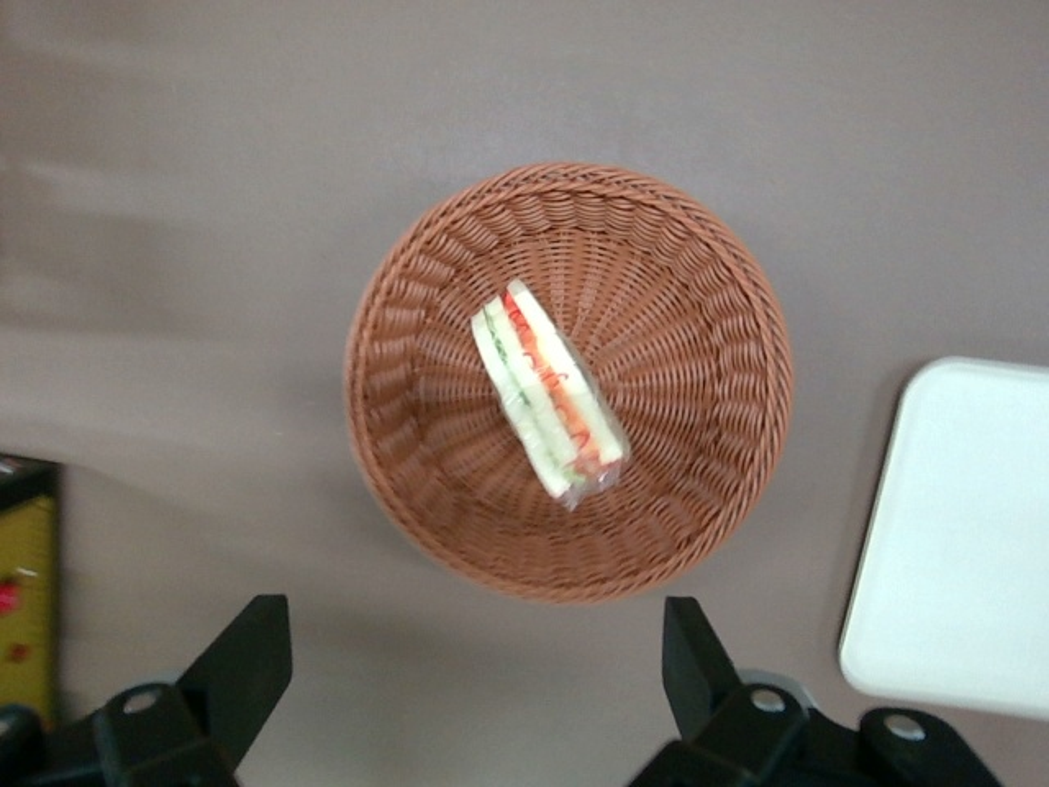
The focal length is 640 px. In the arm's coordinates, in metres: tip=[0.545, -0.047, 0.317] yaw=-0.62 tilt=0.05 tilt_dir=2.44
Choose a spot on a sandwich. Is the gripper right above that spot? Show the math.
Sandwich: pixel (546, 394)
Going straight down, the gripper lands at: (522, 435)
Offset right in the picture: about 0.015 m
Offset up in the picture: about 0.023 m
Picture right, in the arm's axes = (cos(yaw), sin(yaw)) = (cos(-0.62), sin(-0.62)) = (0.814, -0.581)
Picture up, in the arm's axes = (-sin(yaw), cos(yaw)) = (0.581, 0.814)
Move = offset right * picture right + offset up * picture up = 0.015 * (0.814, -0.581) + 0.023 * (0.581, 0.814) = (0.026, 0.010) m
Target = tip + move = (0.545, -0.047) + (0.026, 0.010) = (0.571, -0.037) m
Length of the move = sqrt(0.026^2 + 0.010^2) = 0.028 m
Lined up (within 0.02 m)? 0.028 >= 0.02, so no
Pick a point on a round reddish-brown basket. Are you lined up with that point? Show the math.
Round reddish-brown basket: pixel (705, 295)
Going straight down, the gripper lands at: (522, 435)
Offset right in the picture: about 0.122 m
Offset up in the picture: about 0.079 m
Picture right, in the arm's axes = (cos(yaw), sin(yaw)) = (cos(-0.62), sin(-0.62)) = (0.814, -0.581)
Picture up, in the arm's axes = (-sin(yaw), cos(yaw)) = (0.581, 0.814)
Move = offset right * picture right + offset up * picture up = 0.122 * (0.814, -0.581) + 0.079 * (0.581, 0.814) = (0.145, -0.007) m
Target = tip + move = (0.545, -0.047) + (0.145, -0.007) = (0.690, -0.054) m
Length of the move = sqrt(0.145^2 + (-0.007)^2) = 0.145 m
Lined up (within 0.02 m)? 0.145 >= 0.02, so no
